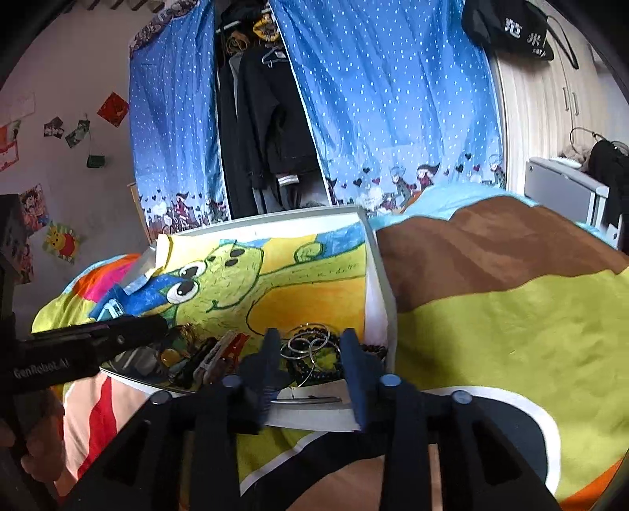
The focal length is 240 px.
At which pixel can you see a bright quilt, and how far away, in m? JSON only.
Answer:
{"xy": [511, 315], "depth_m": 0.150}

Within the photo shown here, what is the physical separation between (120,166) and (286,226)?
2442 millimetres

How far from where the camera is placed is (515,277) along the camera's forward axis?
17.2 centimetres

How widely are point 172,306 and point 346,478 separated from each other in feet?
0.876

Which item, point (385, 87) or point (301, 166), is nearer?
point (385, 87)

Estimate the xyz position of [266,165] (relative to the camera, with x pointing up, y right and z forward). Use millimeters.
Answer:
(424, -171, 868)

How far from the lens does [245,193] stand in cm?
93.5

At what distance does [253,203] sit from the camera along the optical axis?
973 mm

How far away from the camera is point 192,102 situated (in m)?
0.715

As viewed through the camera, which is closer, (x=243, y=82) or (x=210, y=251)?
(x=210, y=251)

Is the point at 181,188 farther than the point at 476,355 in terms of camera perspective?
Yes

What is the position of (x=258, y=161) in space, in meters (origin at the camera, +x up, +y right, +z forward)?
(0.429, -0.199, 0.839)

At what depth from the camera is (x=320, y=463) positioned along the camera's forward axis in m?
0.124

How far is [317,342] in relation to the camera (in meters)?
0.190

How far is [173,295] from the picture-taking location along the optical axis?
0.934 feet

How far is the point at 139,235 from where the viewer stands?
199.6 cm

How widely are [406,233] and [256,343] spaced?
0.221 metres

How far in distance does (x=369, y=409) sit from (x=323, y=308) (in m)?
0.159
